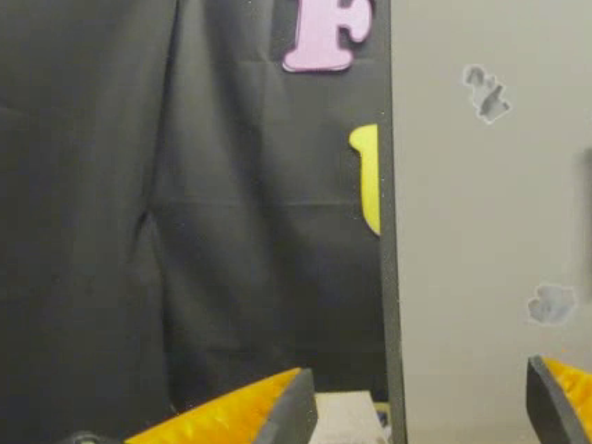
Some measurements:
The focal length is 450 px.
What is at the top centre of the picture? A pink letter F
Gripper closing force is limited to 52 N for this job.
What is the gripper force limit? 52 N
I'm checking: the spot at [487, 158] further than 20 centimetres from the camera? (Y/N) Y
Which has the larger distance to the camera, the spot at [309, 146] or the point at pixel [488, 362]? the spot at [309, 146]
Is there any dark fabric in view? Yes, dark, creased fabric hangs on the left side.
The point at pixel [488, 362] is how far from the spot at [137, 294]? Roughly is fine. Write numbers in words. eighty-nine centimetres
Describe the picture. A dark, creased cloth with a pink letter F and a partly hidden yellow shape hangs beside a pale grey panel with worn patches, with orange and dark gripper fingers at the bottom.
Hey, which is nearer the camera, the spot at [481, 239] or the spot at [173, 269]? the spot at [481, 239]
